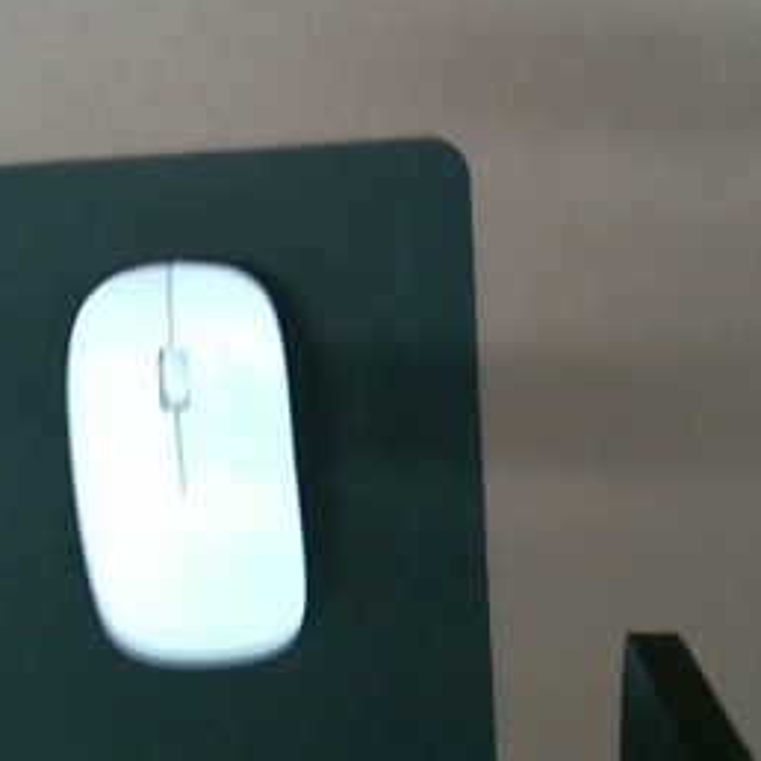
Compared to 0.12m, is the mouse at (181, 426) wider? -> No
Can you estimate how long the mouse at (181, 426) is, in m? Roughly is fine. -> 0.11
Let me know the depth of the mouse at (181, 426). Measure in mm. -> 299
